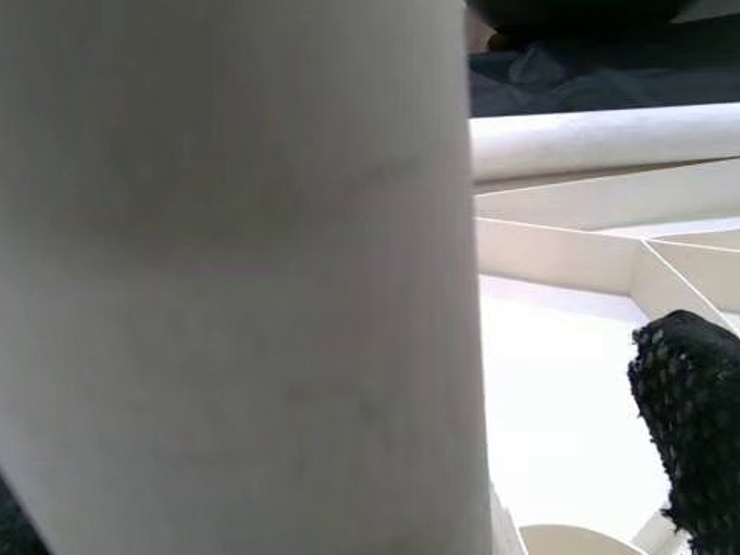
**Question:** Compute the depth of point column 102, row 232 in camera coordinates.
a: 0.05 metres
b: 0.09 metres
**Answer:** a: 0.05 metres

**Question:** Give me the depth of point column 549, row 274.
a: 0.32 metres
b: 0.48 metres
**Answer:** a: 0.32 metres

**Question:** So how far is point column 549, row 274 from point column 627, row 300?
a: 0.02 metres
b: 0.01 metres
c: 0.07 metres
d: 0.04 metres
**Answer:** d: 0.04 metres

